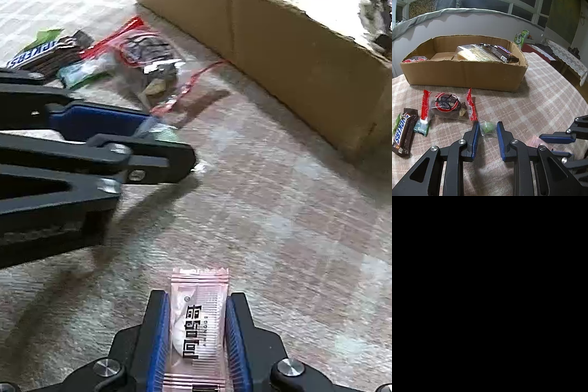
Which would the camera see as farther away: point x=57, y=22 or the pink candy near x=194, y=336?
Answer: Point x=57, y=22
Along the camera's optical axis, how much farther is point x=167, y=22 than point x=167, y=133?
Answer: Approx. 0.092 m
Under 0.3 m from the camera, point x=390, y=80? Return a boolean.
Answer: True
